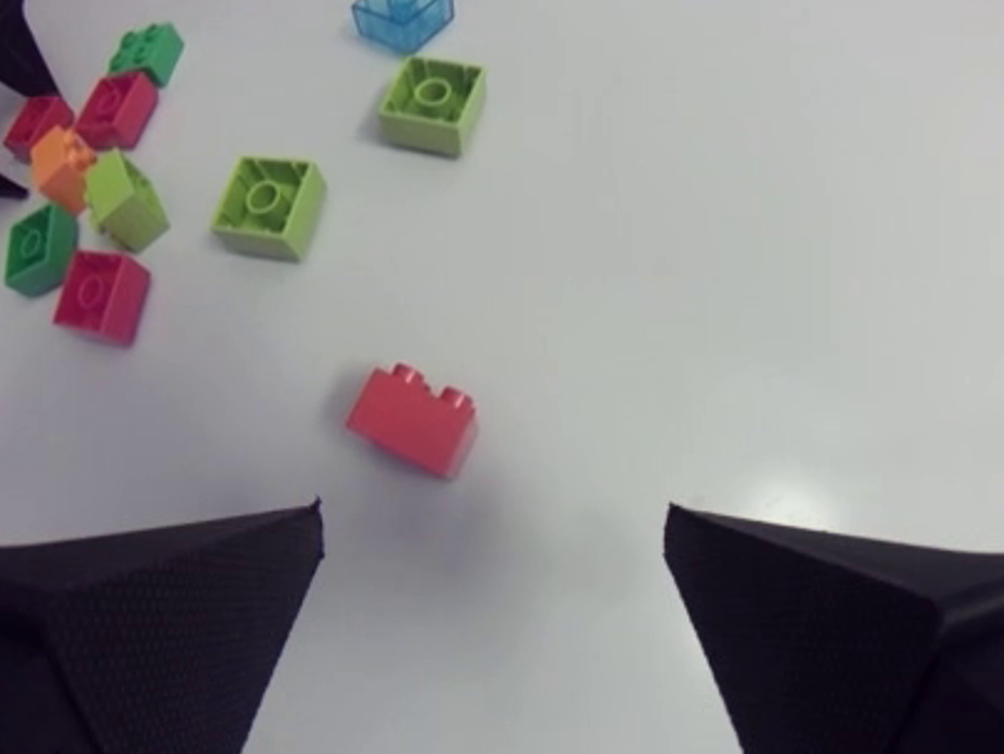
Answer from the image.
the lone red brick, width 2.2 cm
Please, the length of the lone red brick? 3.4 cm
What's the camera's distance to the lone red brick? 15.3 cm
